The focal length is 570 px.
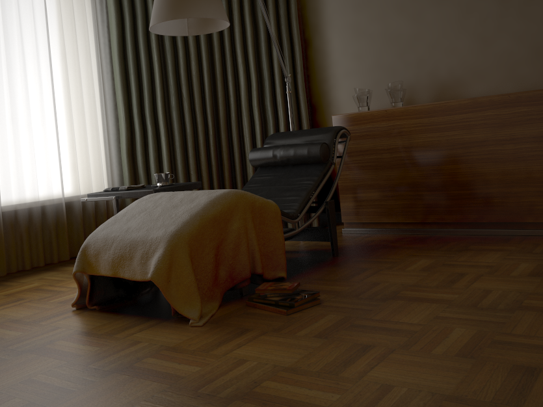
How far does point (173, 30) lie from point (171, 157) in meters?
1.42

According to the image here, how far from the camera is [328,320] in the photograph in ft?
7.58

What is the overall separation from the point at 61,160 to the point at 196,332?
7.65ft

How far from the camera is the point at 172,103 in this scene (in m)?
4.48

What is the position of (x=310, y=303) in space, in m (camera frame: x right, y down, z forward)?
(0.17, 0.42, 2.52)

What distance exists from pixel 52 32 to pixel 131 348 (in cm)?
276

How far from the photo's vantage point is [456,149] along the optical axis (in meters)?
3.77

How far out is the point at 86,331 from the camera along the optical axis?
250cm

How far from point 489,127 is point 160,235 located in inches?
89.1

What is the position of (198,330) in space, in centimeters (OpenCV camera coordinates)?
(-29, 50, 235)

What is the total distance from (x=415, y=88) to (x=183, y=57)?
1831 mm

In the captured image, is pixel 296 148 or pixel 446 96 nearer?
pixel 296 148

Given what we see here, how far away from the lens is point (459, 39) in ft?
13.4

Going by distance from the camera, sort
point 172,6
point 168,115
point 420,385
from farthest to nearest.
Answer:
point 168,115 > point 172,6 > point 420,385

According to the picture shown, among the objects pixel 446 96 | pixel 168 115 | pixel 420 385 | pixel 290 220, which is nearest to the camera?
pixel 420 385

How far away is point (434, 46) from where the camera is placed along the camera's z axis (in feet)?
13.8

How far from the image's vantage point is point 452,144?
149 inches

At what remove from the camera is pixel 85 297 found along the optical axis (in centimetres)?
292

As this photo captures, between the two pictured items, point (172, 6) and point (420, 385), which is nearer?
point (420, 385)

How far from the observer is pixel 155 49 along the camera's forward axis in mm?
4401

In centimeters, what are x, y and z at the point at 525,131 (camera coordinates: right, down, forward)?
(157, -45, 351)

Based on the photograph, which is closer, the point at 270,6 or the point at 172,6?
the point at 172,6

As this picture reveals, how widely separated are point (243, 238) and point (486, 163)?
1.81 m
